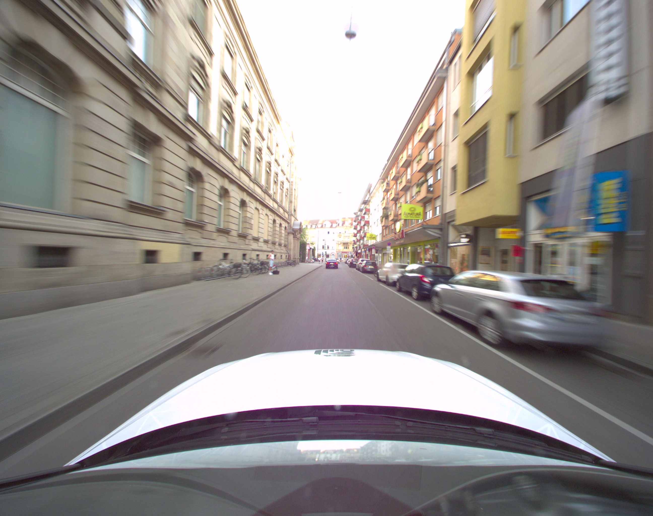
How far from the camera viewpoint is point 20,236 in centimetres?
492

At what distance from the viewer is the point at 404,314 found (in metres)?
6.80

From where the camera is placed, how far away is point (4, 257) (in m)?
4.67

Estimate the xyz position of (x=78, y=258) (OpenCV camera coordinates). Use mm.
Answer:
(-6257, 43, 6057)

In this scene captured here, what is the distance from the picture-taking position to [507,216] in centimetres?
1092

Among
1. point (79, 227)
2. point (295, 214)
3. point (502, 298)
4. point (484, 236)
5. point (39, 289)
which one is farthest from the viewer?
point (295, 214)

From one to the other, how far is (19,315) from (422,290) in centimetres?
1064

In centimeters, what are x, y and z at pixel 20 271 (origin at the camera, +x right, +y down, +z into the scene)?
(-622, 30, 489)

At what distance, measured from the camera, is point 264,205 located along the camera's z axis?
24.9 meters

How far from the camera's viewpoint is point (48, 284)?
212 inches

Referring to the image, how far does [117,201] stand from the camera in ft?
24.0

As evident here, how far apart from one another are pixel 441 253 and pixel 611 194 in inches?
450

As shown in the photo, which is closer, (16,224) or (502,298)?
(502,298)

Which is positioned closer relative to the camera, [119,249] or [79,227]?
[79,227]

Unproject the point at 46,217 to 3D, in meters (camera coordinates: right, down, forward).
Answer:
(-6.36, -0.85, 5.46)

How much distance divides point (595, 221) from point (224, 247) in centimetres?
1684

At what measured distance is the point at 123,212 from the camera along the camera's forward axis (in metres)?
7.55

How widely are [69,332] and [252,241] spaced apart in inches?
716

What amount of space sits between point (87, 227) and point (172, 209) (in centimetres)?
401

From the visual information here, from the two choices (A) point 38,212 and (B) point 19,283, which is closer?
(B) point 19,283

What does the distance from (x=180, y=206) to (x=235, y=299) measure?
18.8 ft

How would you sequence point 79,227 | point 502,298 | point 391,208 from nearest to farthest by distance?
point 502,298
point 79,227
point 391,208

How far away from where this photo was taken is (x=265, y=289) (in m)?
10.4
